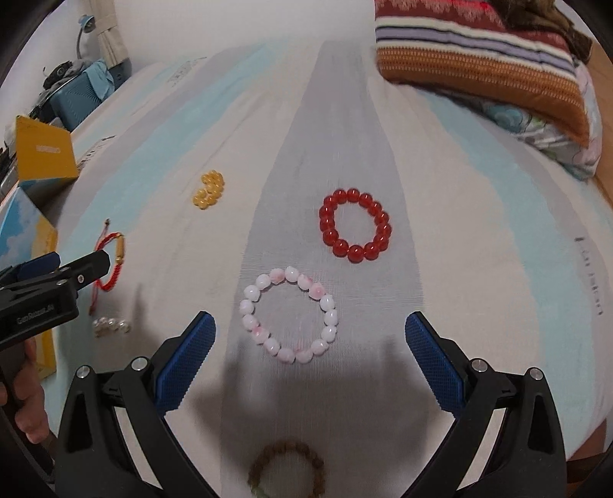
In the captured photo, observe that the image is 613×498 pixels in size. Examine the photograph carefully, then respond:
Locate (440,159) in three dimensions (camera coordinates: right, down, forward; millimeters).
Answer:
(183, -129, 286)

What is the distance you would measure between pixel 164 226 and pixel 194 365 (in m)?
0.184

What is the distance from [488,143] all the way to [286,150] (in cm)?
41.0

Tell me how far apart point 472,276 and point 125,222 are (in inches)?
14.96

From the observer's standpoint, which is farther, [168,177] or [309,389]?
[168,177]

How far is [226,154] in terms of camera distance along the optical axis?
0.284 meters

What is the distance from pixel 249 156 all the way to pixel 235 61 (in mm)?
677

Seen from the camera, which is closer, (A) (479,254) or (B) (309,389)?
(B) (309,389)

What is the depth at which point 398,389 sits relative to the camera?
0.138 meters

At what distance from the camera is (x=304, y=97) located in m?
0.409

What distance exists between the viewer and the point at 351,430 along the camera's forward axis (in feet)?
0.406

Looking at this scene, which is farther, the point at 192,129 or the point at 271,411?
the point at 192,129

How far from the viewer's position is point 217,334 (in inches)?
6.23

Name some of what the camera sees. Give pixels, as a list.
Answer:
- brown bracelet [287,471]
- pink-white bracelet [289,314]

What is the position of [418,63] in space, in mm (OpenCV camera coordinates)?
(277, -489, 428)

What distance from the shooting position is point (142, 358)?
62mm

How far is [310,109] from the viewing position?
37.0cm

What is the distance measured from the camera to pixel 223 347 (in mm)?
153
